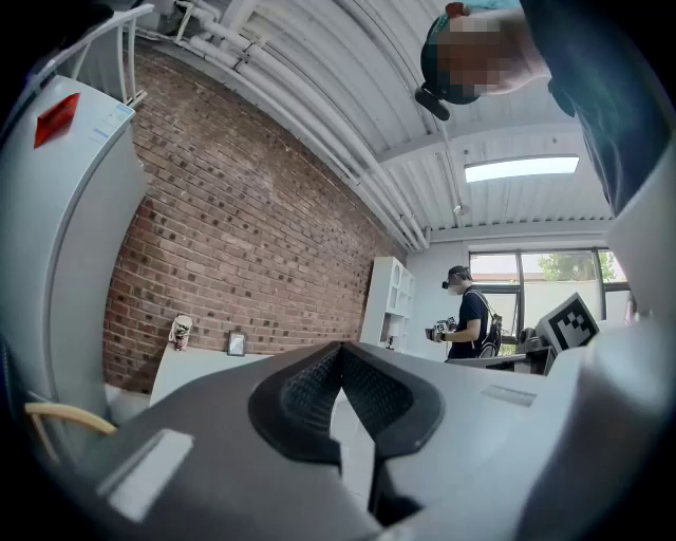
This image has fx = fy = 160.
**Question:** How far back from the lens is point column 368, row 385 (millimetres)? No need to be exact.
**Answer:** 77

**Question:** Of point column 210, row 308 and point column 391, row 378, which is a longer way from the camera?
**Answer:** point column 210, row 308

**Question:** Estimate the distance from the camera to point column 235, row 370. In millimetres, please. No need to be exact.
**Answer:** 64

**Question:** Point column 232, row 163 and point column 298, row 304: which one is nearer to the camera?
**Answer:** point column 232, row 163

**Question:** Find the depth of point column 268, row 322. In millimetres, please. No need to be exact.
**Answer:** 1044

